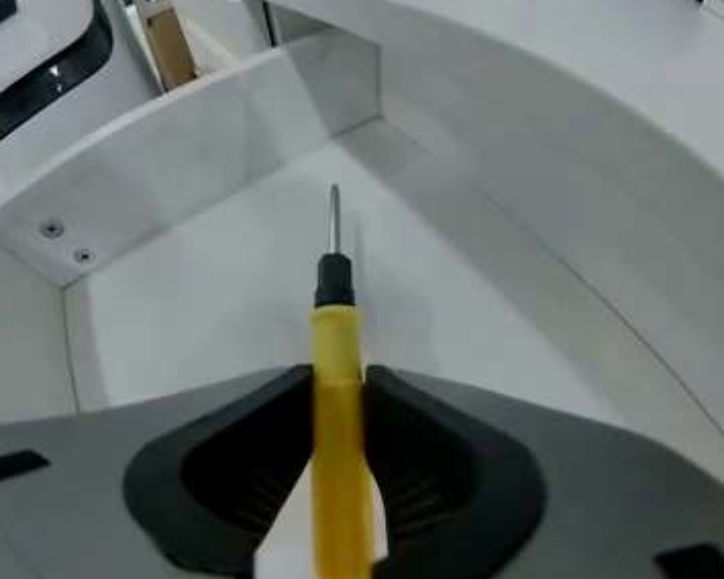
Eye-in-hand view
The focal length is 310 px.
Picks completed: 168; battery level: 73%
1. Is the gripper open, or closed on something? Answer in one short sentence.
The gripper is closed on a yellow-handled tool.
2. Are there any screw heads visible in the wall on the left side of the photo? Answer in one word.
Yes
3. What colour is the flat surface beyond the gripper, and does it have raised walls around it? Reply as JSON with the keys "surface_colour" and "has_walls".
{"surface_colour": "white", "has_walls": true}
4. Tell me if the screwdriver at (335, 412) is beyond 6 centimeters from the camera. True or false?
True.
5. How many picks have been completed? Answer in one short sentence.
168 picks have been completed.
